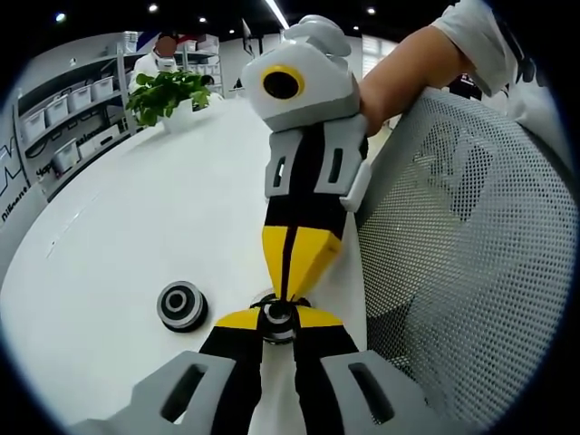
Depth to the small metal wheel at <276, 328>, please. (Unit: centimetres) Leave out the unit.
11.7
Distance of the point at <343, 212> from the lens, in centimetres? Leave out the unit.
11.1
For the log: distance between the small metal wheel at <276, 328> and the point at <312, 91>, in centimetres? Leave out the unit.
15.7
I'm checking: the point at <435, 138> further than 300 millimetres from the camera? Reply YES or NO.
NO
